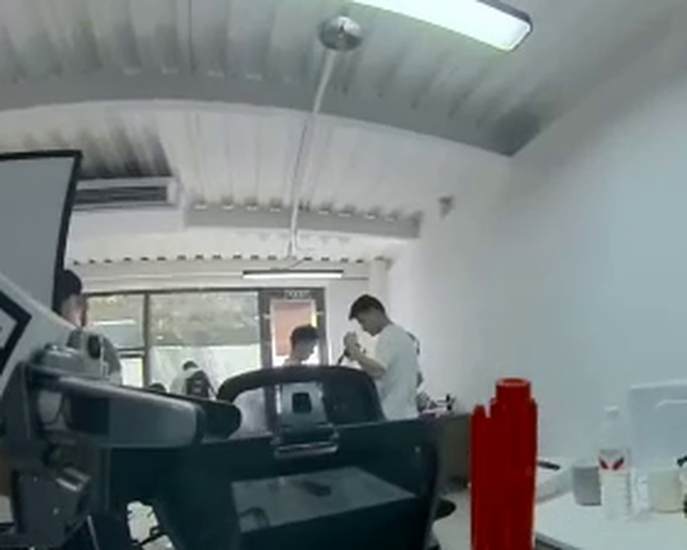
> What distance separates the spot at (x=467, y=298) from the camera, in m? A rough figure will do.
3.05 meters.
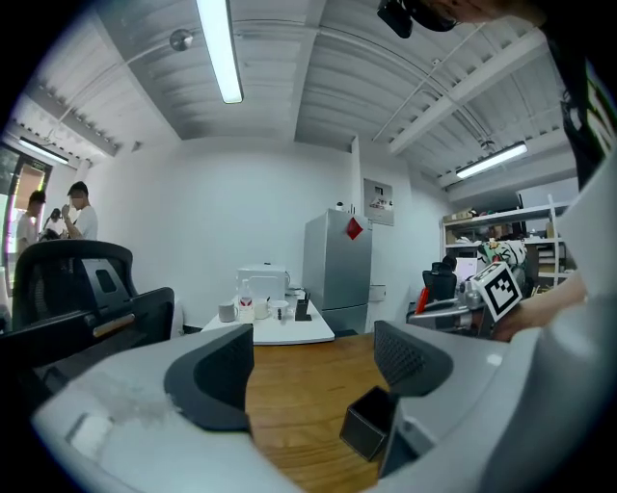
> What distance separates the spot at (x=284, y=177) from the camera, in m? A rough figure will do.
1.66 meters.
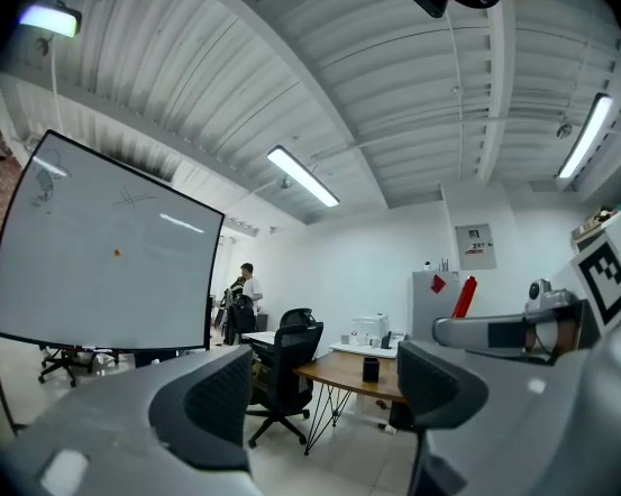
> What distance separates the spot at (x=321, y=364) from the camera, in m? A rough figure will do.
1.01 meters.
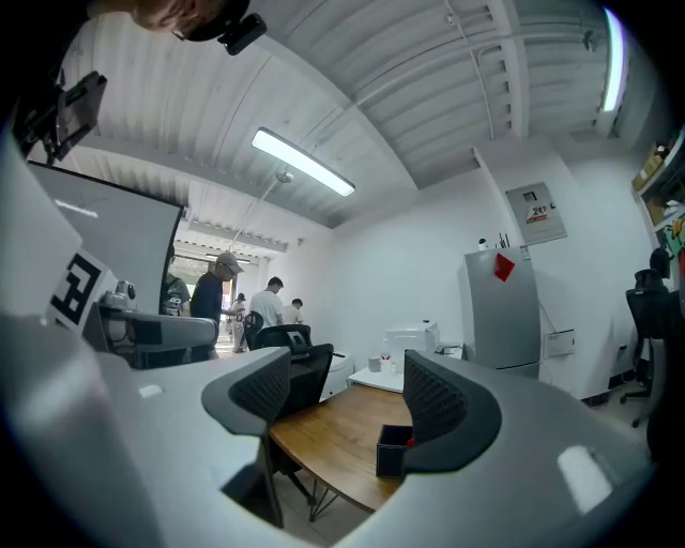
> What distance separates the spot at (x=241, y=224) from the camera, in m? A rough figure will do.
2.93 meters.
